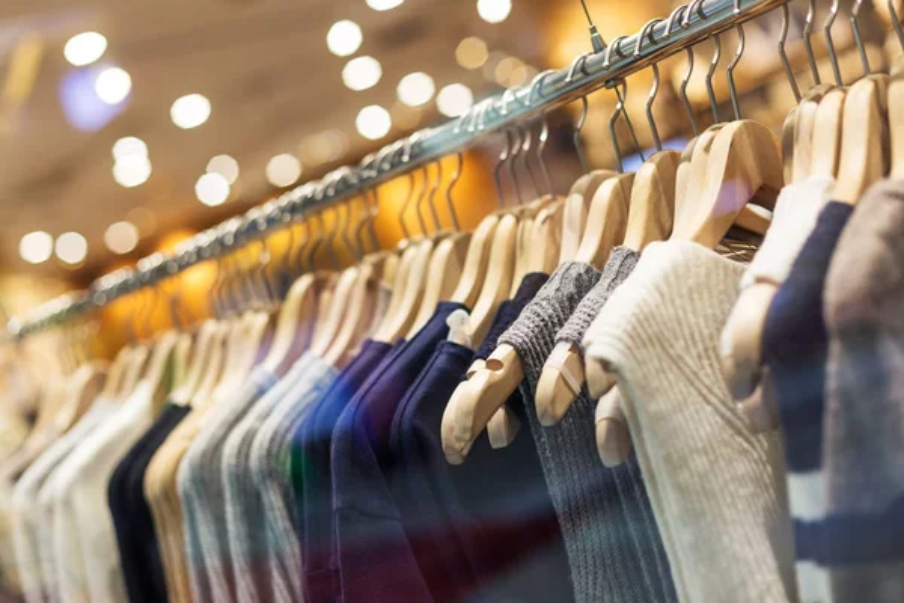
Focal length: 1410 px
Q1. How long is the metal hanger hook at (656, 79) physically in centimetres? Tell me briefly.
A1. Probably 8.7cm.

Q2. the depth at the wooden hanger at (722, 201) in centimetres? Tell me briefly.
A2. Estimated at 90.3cm.

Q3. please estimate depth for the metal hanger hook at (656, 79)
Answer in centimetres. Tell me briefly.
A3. About 100.9cm from the camera.

